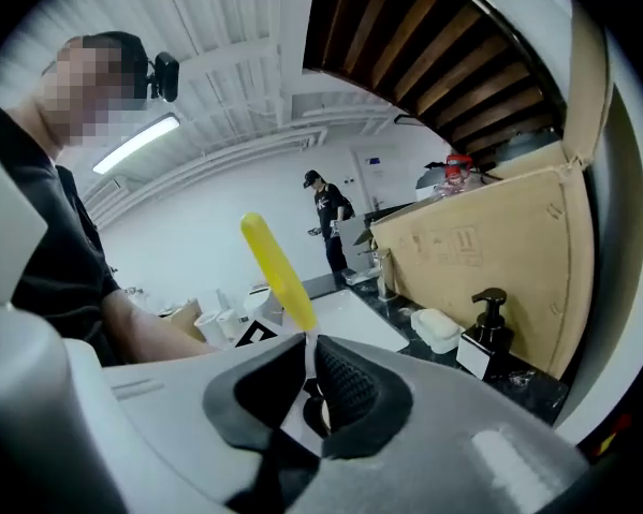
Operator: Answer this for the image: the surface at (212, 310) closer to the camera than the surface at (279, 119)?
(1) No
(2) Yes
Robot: 1
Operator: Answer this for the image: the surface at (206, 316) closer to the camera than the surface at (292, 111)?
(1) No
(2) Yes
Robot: 1
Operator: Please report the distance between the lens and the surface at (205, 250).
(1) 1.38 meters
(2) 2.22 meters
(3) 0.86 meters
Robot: 2
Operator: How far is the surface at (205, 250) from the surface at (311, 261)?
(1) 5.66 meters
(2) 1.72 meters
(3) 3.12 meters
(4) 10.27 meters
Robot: 2
